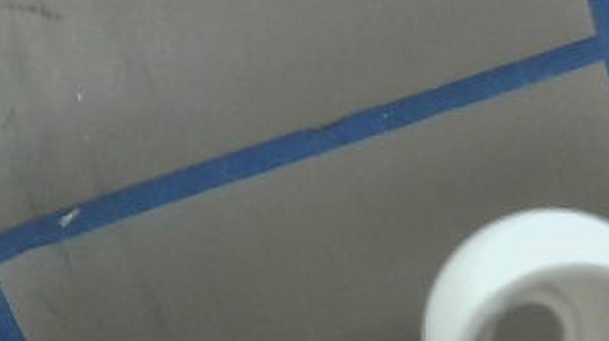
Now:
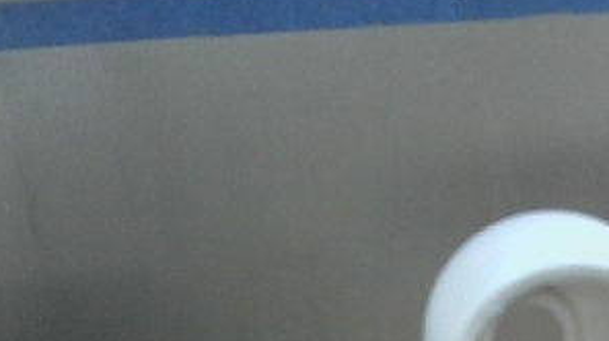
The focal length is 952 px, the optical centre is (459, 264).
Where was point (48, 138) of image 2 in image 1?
[157, 268]
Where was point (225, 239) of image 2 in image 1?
[279, 301]
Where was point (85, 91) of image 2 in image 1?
[172, 233]
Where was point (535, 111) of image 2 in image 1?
[450, 173]
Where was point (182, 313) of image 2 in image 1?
out of view
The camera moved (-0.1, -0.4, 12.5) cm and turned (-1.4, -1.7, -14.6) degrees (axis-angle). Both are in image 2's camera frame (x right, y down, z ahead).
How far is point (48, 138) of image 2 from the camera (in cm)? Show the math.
Match in image 1: (157, 268)
Lens distortion: small
Without the rotation = (157, 268) rotated by (1.4, 1.7, 14.6) degrees = (199, 173)
Disparity in x = 199 − 48 = 151 px
Pixels from centre = 199 − 459 = -260 px
Depth = (focal length × move right − pixels from centre × move ahead) / disparity = (952 × (-0.1) − (-260) × 12.5) / 151 = (-95.2 − (-3250)) / 151 = 3154.8 / 151 = 20.9 cm
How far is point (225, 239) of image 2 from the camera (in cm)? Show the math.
Match in image 1: (279, 301)
Lens distortion: small
Without the rotation = (279, 301) rotated by (1.4, 1.7, 14.6) degrees = (307, 235)
Disparity in x = 307 − 225 = 82 px
Pixels from centre = 307 − 459 = -152 px
Depth = (focal length × move right − pixels from centre × move ahead) / disparity = (952 × (-0.1) − (-152) × 12.5) / 82 = (-95.2 − (-1900)) / 82 = 1804.8 / 82 = 22.0 cm
